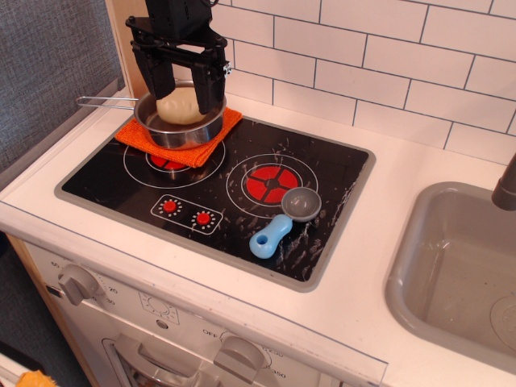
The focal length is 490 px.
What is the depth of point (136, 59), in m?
0.420
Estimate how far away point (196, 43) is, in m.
0.375
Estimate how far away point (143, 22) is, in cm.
40.8
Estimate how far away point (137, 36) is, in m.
0.415
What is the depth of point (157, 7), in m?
0.369
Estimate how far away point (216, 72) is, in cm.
38.8
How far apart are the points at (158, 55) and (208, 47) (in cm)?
6.3
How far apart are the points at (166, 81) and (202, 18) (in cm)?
7.4
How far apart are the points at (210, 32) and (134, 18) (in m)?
0.077
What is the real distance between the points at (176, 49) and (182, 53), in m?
0.010
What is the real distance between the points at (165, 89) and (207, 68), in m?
0.080
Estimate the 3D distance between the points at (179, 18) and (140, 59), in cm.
6.2
